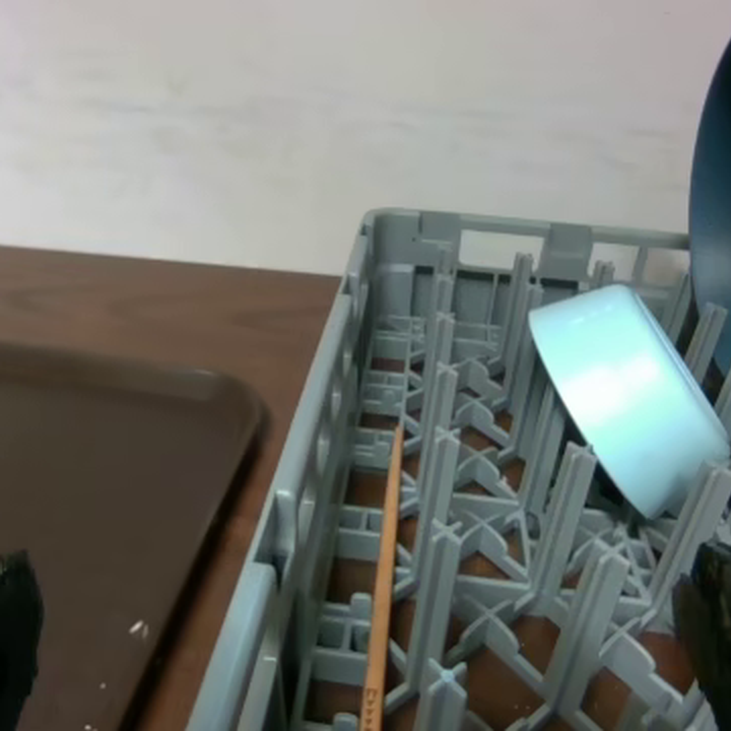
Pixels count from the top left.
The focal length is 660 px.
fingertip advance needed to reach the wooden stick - 127 millimetres
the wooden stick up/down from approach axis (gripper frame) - Down 138 millimetres
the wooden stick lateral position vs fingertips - Right 12 millimetres
